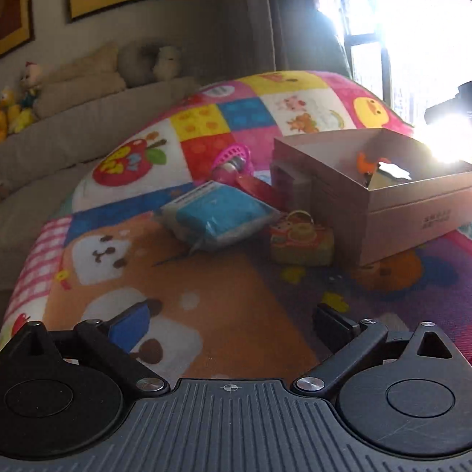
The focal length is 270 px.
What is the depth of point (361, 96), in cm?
58.0
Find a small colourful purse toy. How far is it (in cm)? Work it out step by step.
Location: (301, 235)
Endpoints: (269, 237), (333, 239)
Apparent size = √((333 - 269)² + (239 - 237)²) = 64 px
Real size ≈ 5.6 cm
Distance = focal length · real size / apparent size = 270 · 5.6 / 64 = 23.6 cm
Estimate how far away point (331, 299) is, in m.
0.187
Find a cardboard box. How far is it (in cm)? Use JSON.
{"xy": [410, 214], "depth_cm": 19.3}
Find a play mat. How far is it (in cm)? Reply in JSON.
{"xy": [214, 289], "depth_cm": 21.6}
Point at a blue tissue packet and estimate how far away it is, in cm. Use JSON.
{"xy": [217, 214], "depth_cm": 22.9}
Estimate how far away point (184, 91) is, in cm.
106.3
